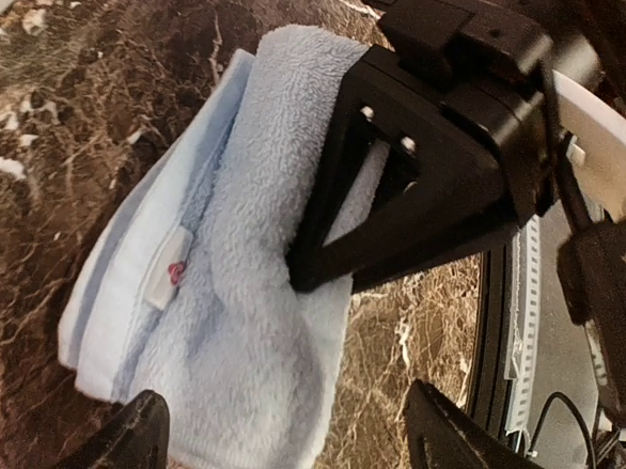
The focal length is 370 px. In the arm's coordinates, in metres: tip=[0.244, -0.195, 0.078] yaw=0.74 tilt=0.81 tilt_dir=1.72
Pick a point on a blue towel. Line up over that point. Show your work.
Blue towel: at (239, 352)
Where the gripper would land: (247, 387)
Error right in the picture ≈ -0.001 m
Error up in the picture ≈ 0.012 m
Picture right, in the arm's axes = (cos(yaw), sin(yaw)) = (cos(0.74), sin(0.74)) = (0.738, 0.674)
Picture up, in the arm's axes = (-sin(yaw), cos(yaw)) = (-0.674, 0.738)
Move = error right * picture right + error up * picture up = -0.001 * (0.738, 0.674) + 0.012 * (-0.674, 0.738) = (-0.009, 0.008) m
New position = tip + move = (0.244, -0.195) + (-0.009, 0.008) = (0.235, -0.187) m
Distance to move = sqrt((-0.009)^2 + 0.008^2) = 0.012 m
Lined up before the move (within 0.02 m)? 0.012 < 0.02, so yes
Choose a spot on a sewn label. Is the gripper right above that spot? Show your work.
Sewn label: at (168, 268)
Where the gripper would land: (247, 387)
Error right in the picture ≈ -0.023 m
Error up in the picture ≈ 0.041 m
Picture right, in the arm's axes = (cos(yaw), sin(yaw)) = (cos(0.74), sin(0.74)) = (0.738, 0.674)
Picture up, in the arm's axes = (-sin(yaw), cos(yaw)) = (-0.674, 0.738)
Move = error right * picture right + error up * picture up = -0.023 * (0.738, 0.674) + 0.041 * (-0.674, 0.738) = (-0.045, 0.015) m
New position = tip + move = (0.244, -0.195) + (-0.045, 0.015) = (0.199, -0.180) m
Distance to move = sqrt((-0.045)^2 + 0.015^2) = 0.047 m
Lined up (within 0.02 m)? 0.047 >= 0.02, so no
